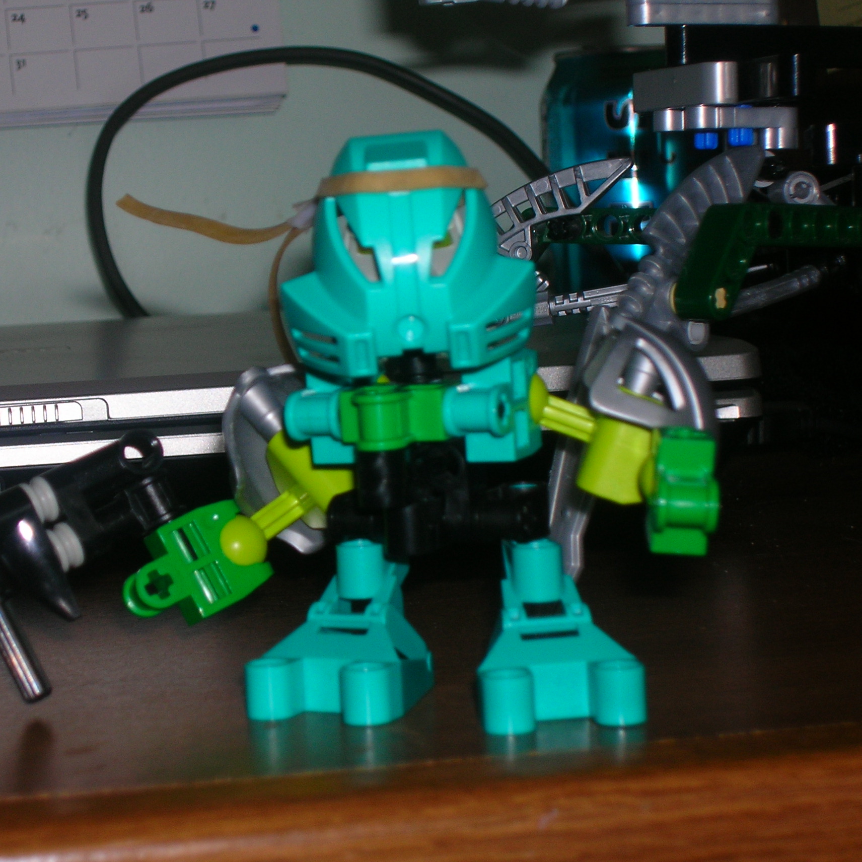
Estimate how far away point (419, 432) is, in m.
0.370
